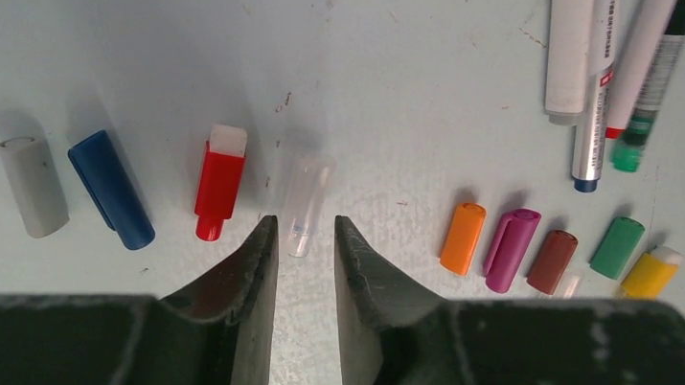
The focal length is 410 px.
Relative to the TCP, is the orange cap located at (x=469, y=213) off to the right?
Yes

Say how far the tool tip is from the green pen located at (x=627, y=152). Answer in a sentence.
The distance separating the green pen located at (x=627, y=152) from the fingertips is 14.6 cm.

How far is the yellow cap located at (x=655, y=267) from where the picture was taken? Answer in a sentence.
Seen from the camera, the yellow cap located at (x=655, y=267) lies at a depth of 21.5 cm.

Exercise: find the lateral displacement from the fingertips to the blue cap located at (x=91, y=155). Answer in a sentence.
To line the gripper up with the blue cap located at (x=91, y=155), it needs to move 6.5 cm to the left.

Does the yellow cap located at (x=655, y=267) lie left or right of the jaws? Answer in a sentence.
To bring the tool in line with the yellow cap located at (x=655, y=267), nudge it right.

